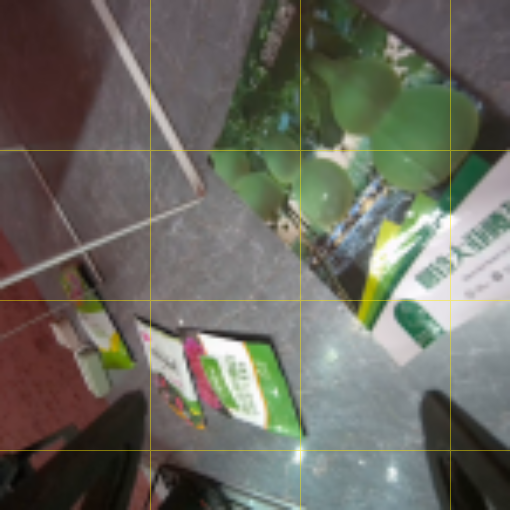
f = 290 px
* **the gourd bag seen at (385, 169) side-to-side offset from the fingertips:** 0.05m to the right
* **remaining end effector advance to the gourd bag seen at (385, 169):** 0.08m
